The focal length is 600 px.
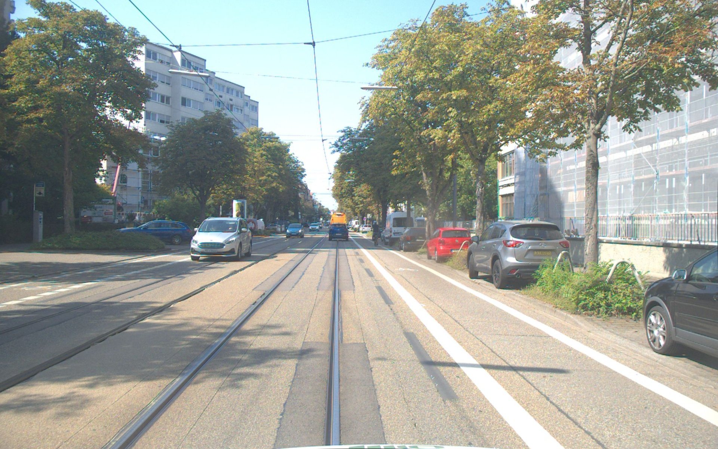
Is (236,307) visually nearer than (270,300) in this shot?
Yes

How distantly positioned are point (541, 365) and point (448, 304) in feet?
16.2

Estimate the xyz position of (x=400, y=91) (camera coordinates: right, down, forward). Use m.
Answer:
(1.70, -5.82, 28.58)

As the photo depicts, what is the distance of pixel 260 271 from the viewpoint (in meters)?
18.1

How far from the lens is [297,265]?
21.1 m

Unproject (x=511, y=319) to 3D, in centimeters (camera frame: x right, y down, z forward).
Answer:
(243, 156, 1002)

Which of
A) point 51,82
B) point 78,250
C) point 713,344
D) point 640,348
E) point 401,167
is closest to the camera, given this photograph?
point 713,344

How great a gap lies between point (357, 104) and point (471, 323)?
2175 cm

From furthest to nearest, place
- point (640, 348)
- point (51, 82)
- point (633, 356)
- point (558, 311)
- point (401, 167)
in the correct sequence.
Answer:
point (401, 167) > point (51, 82) > point (558, 311) > point (640, 348) > point (633, 356)

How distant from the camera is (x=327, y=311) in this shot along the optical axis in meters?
10.3

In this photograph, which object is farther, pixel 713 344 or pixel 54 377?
pixel 713 344

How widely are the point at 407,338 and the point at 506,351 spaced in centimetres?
128

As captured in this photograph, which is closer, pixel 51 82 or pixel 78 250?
pixel 51 82

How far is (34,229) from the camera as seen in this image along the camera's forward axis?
3227 centimetres

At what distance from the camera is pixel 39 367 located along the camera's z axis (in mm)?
6296

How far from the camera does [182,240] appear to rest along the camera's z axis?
3801 cm

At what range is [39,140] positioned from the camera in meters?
26.8

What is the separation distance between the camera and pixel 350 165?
63266 millimetres

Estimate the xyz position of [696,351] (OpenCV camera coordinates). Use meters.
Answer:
(4.34, 1.63, 7.91)

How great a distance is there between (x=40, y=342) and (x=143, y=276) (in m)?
9.32

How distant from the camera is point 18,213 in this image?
123 feet

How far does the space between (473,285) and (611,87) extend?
6280 mm

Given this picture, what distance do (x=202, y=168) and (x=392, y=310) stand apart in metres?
42.5
